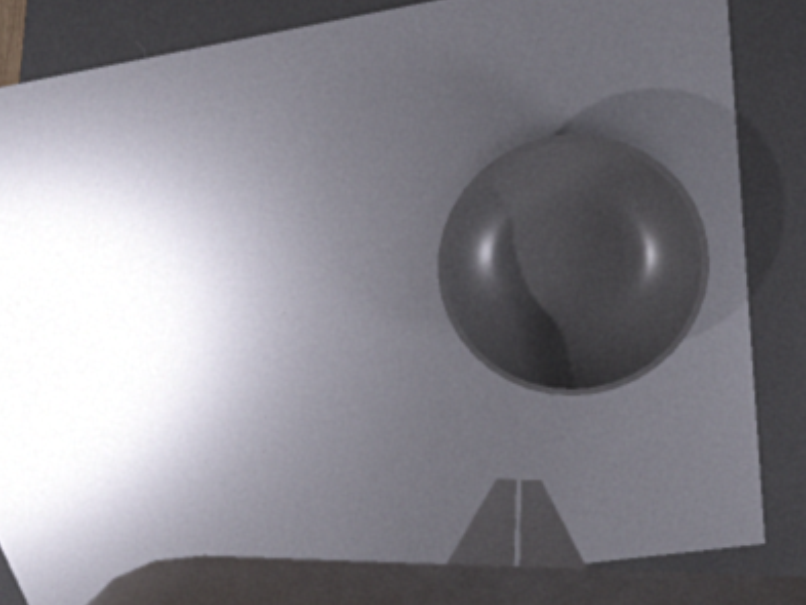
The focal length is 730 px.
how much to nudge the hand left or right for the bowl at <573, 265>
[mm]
right by 21
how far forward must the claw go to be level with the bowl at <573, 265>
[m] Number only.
0.181
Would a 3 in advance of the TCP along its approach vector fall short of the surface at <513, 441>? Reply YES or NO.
YES
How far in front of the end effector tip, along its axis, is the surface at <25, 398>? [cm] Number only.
19.3
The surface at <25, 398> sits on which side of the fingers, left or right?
left
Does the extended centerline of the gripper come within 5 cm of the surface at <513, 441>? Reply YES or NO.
NO
